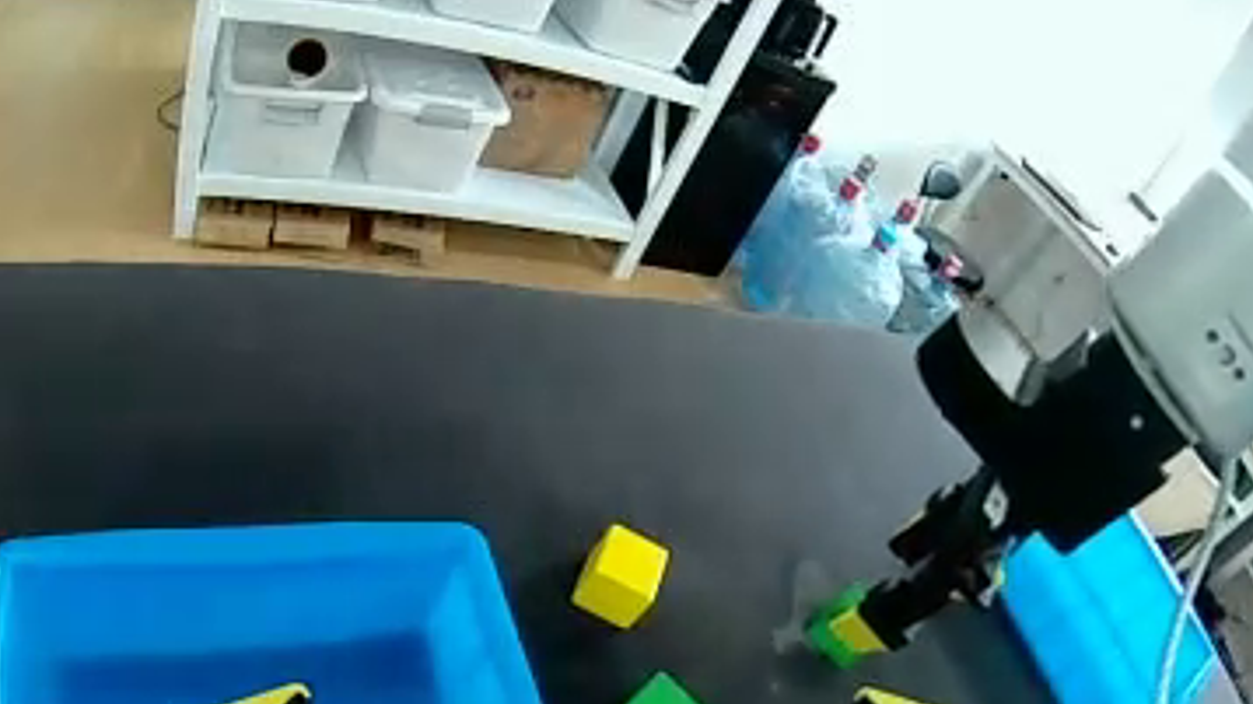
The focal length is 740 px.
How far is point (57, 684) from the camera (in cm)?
21.1
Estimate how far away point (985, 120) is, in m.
2.409
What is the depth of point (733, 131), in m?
1.704
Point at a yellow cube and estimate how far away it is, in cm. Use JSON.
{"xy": [621, 583], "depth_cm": 31.7}
